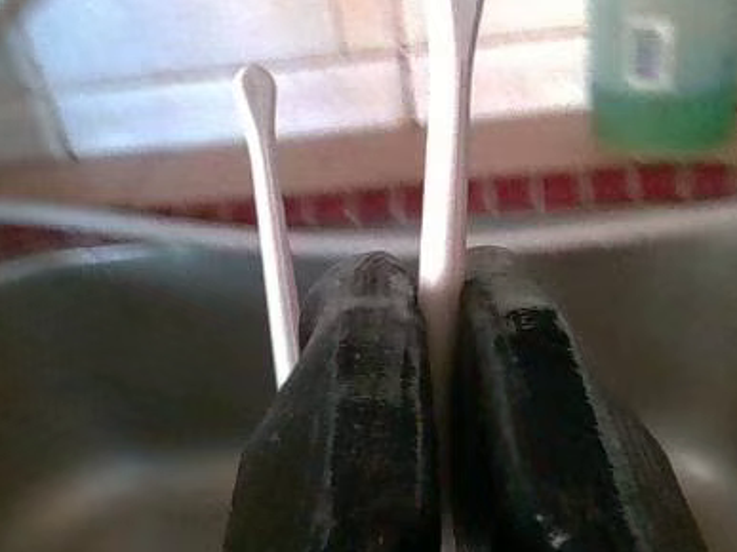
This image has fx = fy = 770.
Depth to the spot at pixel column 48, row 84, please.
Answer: 38.9 cm.
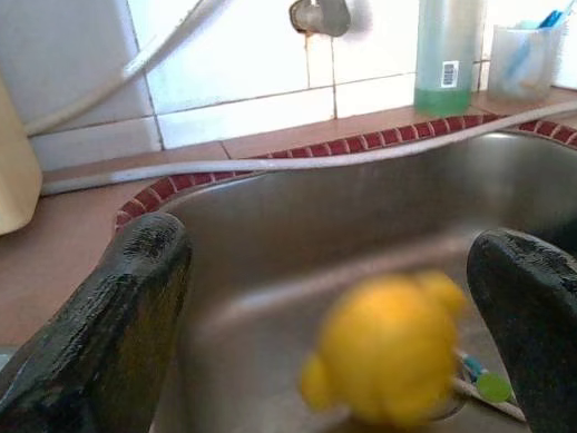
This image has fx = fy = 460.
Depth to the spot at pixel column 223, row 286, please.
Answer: 43.3 cm.
